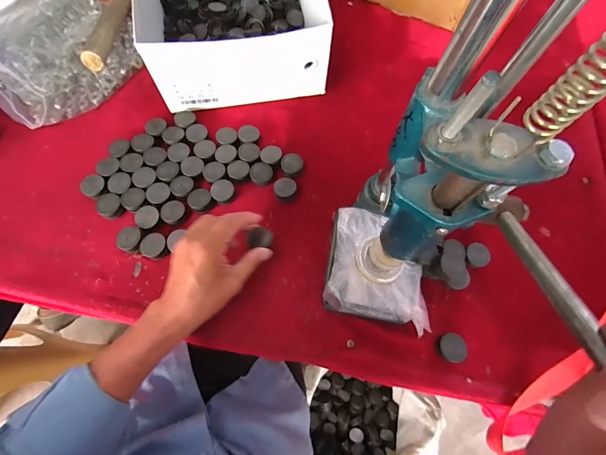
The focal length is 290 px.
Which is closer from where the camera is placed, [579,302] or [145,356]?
[579,302]

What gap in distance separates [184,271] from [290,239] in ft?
0.506

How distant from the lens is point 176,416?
38.7 cm

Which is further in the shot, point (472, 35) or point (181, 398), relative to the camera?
point (181, 398)

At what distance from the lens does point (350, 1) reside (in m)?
0.616

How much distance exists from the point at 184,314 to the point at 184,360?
0.560ft

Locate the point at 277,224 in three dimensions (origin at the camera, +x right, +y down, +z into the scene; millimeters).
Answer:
(-38, -5, 421)

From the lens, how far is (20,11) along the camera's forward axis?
43.8 cm

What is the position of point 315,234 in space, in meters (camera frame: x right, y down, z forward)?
(0.018, 0.010, 0.416)

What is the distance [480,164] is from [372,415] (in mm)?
741

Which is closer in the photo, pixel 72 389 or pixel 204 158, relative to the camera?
pixel 72 389

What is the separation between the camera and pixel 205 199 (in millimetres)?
415

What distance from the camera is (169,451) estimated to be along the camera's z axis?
0.360 m

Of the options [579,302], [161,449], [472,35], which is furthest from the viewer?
[161,449]

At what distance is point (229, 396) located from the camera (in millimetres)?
427

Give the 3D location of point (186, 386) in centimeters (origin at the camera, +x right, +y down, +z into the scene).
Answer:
(-16.4, 22.3, 40.7)

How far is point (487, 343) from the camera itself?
364 millimetres

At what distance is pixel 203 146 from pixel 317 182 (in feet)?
0.606

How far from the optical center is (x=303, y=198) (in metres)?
0.438

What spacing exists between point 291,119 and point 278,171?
0.347 ft

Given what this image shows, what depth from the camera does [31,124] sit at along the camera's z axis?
453mm

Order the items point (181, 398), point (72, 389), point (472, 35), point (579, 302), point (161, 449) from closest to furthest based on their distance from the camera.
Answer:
1. point (579, 302)
2. point (472, 35)
3. point (72, 389)
4. point (161, 449)
5. point (181, 398)

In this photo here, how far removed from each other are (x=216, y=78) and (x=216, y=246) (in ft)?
0.948
